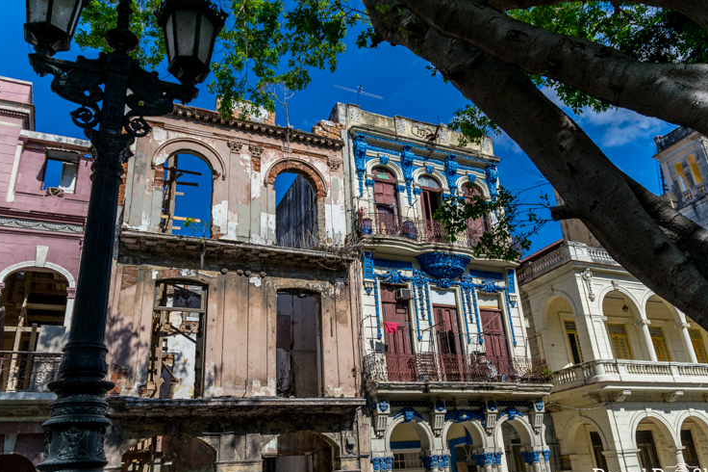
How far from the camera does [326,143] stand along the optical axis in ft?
56.6

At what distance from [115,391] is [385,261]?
25.8ft

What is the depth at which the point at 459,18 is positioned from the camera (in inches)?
193

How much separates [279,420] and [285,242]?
8.96 meters

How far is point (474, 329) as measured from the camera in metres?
16.8

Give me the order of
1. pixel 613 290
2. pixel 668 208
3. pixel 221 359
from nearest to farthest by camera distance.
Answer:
1. pixel 668 208
2. pixel 221 359
3. pixel 613 290

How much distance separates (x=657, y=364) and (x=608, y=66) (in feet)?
56.9

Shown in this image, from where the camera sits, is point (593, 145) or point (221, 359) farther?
point (221, 359)

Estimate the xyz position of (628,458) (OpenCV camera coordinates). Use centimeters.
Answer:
(828, 672, 1669)

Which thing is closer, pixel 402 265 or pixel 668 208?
pixel 668 208

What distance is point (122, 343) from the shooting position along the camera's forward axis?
12854mm

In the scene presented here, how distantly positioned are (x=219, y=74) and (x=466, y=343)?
10396 mm

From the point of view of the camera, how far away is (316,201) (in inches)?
658

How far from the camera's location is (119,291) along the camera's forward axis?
1324 cm

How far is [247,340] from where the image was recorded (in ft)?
46.1

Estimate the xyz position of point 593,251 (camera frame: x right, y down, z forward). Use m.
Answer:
(8.48, 0.56, 19.67)

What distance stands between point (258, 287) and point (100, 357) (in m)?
10.9

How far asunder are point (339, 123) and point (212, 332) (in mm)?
7766

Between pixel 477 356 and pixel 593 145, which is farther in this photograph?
pixel 477 356

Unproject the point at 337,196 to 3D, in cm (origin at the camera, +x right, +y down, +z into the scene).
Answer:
(-51, -121, 1686)

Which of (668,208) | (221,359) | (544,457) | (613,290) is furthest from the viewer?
(613,290)

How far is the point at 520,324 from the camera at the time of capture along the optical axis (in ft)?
57.7

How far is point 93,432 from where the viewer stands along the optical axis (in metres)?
3.53
